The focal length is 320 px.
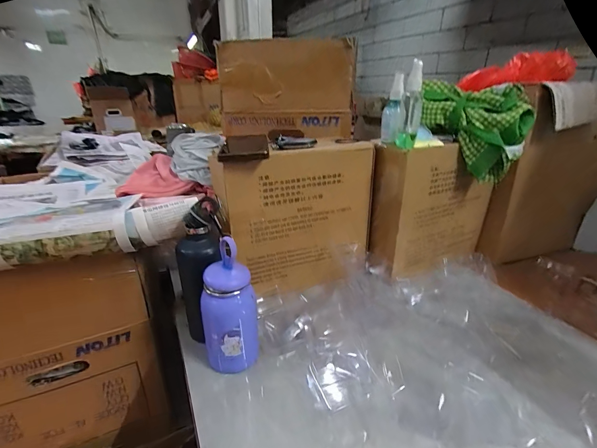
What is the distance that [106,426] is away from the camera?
63.2cm

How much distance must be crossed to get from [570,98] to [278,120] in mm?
590

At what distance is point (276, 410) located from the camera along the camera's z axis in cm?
40.6

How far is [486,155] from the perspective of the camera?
589 mm

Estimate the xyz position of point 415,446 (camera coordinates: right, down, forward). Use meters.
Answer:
(0.133, 0.252, 0.358)

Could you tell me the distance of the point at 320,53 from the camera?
81.9cm

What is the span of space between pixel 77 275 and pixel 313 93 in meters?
0.70

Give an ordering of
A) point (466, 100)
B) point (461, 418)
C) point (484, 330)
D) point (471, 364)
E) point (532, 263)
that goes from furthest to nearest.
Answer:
1. point (532, 263)
2. point (466, 100)
3. point (484, 330)
4. point (471, 364)
5. point (461, 418)

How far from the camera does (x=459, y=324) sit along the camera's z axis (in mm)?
528

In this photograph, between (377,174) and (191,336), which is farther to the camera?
(377,174)

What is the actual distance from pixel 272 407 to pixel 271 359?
0.07m

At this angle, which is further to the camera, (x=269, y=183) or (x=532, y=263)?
(x=532, y=263)

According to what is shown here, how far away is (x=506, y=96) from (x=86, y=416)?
977mm

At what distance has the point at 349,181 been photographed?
0.60 metres

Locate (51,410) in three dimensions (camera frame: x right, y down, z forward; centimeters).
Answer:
(-44.1, 33.4, 56.1)

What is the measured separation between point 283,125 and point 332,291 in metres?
0.43

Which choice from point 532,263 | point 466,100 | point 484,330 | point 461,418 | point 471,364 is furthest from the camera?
point 532,263

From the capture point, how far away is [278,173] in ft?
1.76

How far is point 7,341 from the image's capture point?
489mm

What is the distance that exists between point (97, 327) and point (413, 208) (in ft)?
1.97

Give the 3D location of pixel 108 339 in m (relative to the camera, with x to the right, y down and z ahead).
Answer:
(-0.336, 0.204, 0.558)

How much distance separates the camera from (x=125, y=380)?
0.60 metres
